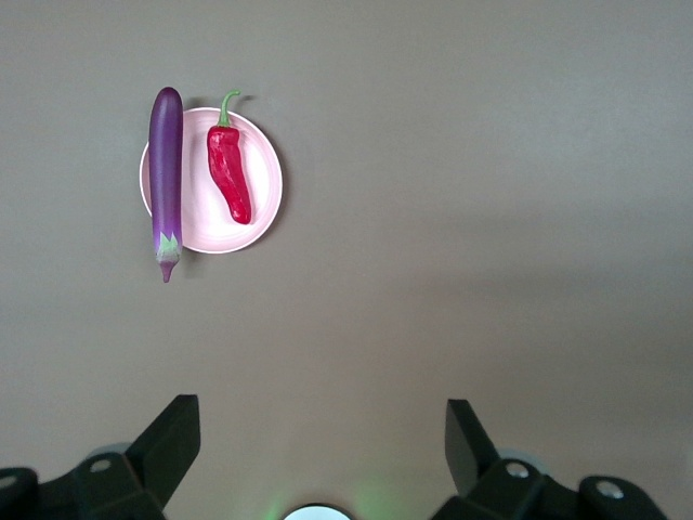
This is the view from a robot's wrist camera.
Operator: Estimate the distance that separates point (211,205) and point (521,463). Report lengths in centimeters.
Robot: 56.6cm
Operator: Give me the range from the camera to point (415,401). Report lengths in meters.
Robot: 0.670m
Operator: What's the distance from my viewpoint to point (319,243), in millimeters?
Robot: 617mm
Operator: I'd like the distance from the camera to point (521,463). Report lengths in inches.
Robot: 4.2in
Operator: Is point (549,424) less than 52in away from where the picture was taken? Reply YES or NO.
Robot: YES
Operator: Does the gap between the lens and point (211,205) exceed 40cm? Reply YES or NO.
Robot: YES
